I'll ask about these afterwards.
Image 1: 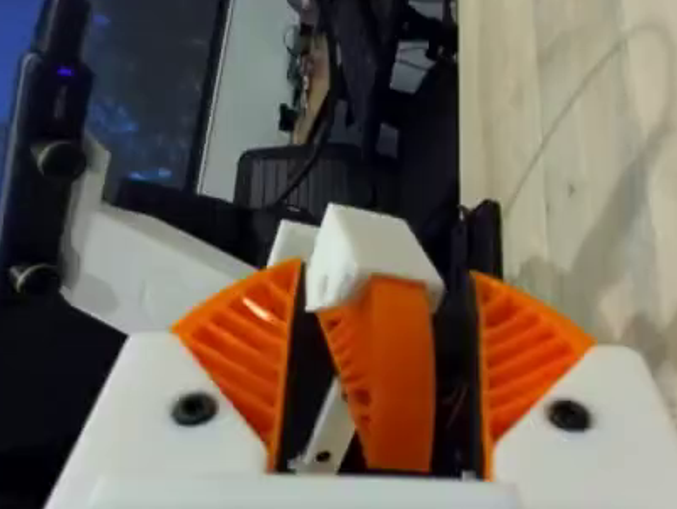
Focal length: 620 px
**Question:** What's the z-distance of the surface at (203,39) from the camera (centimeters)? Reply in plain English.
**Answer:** Somewhere near 289 centimeters.

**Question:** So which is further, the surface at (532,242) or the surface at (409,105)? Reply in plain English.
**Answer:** The surface at (409,105) is the farther one.

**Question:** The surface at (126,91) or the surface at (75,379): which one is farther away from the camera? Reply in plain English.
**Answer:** The surface at (126,91) is further.

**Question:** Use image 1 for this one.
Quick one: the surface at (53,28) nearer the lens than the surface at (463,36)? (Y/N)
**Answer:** Y.

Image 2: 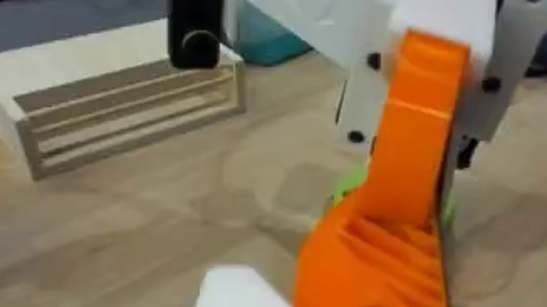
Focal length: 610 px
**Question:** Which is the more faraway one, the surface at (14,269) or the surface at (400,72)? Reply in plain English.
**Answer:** It would be the surface at (14,269).

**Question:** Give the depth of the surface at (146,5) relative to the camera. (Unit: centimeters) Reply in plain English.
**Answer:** I'd estimate 149 centimeters.

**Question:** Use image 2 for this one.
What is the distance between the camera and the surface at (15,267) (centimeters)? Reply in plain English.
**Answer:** The depth is 41 centimeters.

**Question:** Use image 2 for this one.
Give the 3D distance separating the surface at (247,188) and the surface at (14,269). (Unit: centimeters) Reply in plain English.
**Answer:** That's roughly 16 centimeters.

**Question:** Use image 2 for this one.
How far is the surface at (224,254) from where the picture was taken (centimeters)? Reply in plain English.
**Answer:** Maybe 41 centimeters.

